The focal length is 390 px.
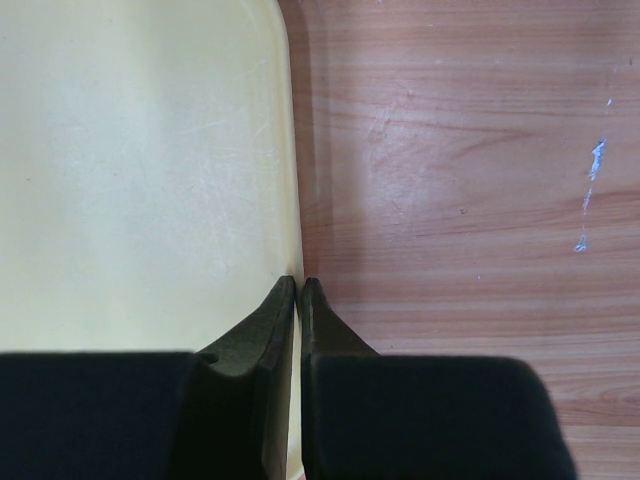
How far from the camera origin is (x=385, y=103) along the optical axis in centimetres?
13.1

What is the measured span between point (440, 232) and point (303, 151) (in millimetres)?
59

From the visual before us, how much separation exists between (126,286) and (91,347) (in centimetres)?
3.8

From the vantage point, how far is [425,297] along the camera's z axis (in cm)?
15.6

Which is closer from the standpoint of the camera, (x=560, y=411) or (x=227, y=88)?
(x=227, y=88)

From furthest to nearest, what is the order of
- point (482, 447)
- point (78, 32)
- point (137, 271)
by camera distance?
point (137, 271), point (78, 32), point (482, 447)

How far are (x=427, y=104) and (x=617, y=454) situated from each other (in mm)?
186

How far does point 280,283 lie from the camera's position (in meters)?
0.136

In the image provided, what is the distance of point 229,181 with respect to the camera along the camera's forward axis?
0.140 m

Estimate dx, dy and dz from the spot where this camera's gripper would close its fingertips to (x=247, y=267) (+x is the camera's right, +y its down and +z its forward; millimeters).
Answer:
(-21, -8, 3)

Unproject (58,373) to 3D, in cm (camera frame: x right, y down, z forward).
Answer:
(-2.2, 1.2, 3.3)

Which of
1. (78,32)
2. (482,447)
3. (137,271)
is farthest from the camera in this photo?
(137,271)

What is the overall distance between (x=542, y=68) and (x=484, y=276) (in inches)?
2.97

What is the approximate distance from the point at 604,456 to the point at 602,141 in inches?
5.88

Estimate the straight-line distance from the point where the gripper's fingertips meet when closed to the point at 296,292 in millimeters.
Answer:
2

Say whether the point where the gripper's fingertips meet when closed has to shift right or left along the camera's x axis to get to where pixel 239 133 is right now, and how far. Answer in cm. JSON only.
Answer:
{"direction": "left", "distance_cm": 2.1}

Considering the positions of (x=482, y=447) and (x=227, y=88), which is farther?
(x=227, y=88)

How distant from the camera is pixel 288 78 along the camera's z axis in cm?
12.9

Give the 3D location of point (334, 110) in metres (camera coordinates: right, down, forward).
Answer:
(0.006, -0.043, 0.132)

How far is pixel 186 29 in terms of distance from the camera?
125 mm

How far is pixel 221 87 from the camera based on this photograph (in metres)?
0.130

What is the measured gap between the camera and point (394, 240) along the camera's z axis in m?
0.148

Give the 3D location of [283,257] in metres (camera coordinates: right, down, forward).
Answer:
(-0.013, 0.008, 0.150)

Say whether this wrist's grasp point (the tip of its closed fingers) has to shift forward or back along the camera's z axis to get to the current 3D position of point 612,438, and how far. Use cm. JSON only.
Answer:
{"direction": "forward", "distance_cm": 2.9}

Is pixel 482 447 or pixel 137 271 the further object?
pixel 137 271

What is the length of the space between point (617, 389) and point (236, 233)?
0.579 ft

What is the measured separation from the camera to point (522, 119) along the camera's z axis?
131mm
